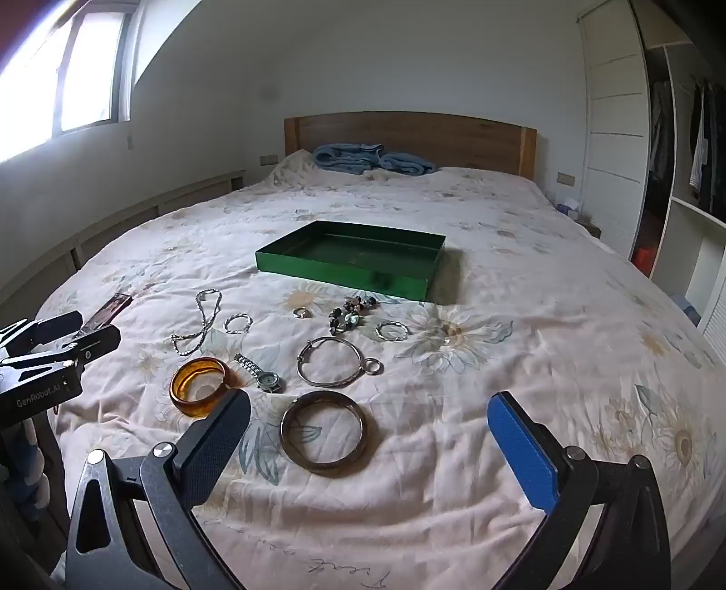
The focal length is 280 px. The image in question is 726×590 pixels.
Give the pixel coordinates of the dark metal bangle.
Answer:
[323,432]

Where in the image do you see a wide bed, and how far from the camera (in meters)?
[499, 282], 0.434 meters

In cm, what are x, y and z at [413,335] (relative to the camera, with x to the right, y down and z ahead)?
(5.1, 3.0, 32.8)

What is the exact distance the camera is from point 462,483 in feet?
0.582

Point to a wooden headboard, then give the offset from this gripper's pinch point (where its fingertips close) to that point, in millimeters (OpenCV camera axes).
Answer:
[409, 139], offset (271, -1215, 1541)

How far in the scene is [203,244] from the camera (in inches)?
24.44

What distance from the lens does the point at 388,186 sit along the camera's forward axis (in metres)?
1.314

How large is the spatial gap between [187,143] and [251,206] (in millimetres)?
1077

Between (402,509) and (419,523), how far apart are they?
17mm

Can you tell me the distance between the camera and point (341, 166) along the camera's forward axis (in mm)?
1532

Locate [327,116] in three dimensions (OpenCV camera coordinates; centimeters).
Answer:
(-30.7, -141.0, 168.5)

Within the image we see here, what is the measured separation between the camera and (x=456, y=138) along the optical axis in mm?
1599

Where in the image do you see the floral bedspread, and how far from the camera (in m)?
[522, 345], 0.303 m

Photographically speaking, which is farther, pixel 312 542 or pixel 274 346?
pixel 274 346

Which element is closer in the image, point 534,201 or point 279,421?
point 279,421

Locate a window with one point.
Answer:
[68, 68]

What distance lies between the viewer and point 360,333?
330mm

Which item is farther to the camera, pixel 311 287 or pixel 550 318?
pixel 311 287

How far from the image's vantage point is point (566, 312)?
0.354 meters

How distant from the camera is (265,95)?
1.657 m

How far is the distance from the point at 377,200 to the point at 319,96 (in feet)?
4.664

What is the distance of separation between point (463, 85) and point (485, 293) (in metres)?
1.915
